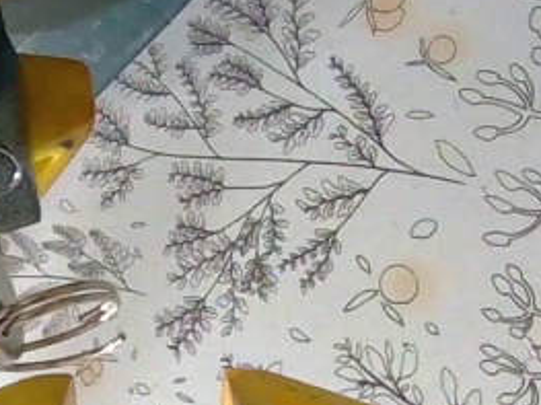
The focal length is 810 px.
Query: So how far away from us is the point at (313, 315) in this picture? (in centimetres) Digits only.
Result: 20.1
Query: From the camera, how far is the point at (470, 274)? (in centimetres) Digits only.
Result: 18.4
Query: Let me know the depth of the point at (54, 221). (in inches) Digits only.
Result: 9.8
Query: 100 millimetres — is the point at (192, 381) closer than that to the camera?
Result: No
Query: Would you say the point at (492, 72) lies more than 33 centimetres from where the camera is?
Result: No
